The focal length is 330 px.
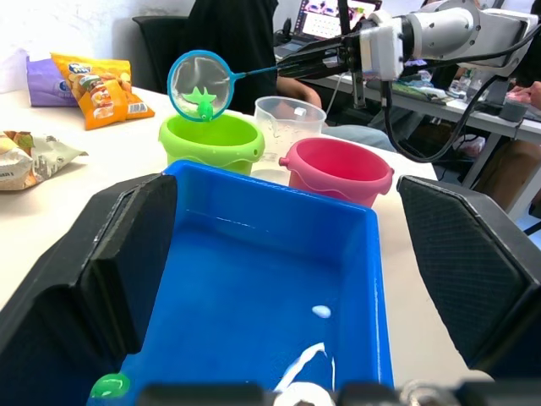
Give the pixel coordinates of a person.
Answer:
(237, 43)

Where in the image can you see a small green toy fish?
[111, 386]

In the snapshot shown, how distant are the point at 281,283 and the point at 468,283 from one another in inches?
9.18

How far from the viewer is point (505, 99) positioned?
1.068 meters

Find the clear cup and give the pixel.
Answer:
(289,124)

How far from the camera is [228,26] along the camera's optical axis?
2.777 feet

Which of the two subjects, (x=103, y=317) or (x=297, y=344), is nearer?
(x=103, y=317)

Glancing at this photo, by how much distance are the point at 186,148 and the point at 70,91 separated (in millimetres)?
387

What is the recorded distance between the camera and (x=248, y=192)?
310 millimetres

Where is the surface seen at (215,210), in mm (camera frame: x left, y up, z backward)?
(53, -7, -326)

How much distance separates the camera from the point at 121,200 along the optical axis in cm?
6.9

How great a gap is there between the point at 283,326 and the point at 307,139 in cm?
21.1

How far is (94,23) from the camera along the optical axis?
74.5 cm

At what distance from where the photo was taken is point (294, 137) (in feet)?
1.305

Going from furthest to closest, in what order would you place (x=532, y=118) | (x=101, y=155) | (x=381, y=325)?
(x=532, y=118), (x=101, y=155), (x=381, y=325)

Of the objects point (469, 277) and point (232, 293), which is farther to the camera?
point (232, 293)

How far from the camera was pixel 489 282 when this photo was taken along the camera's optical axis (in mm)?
62

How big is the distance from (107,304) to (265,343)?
19.7 centimetres

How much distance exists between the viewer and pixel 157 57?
0.835 meters

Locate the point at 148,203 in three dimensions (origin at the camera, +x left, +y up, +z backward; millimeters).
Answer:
(26, 0, -72)
